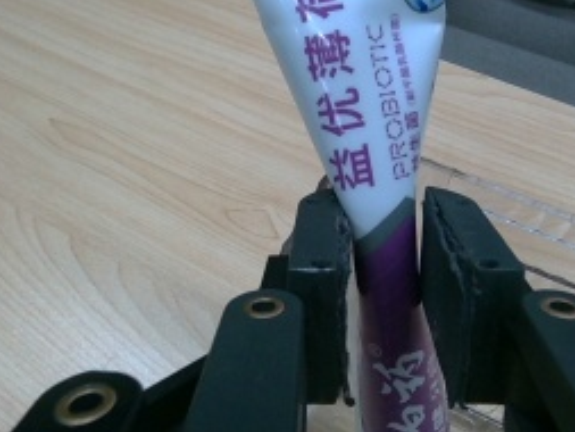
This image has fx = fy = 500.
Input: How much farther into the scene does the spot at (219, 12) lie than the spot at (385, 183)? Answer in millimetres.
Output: 289
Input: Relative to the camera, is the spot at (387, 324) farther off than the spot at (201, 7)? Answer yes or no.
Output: no
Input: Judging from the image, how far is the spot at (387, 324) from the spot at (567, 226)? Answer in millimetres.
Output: 61
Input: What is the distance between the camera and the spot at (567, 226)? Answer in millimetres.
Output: 115
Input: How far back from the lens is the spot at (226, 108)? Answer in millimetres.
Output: 304
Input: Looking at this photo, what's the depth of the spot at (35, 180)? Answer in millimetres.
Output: 270
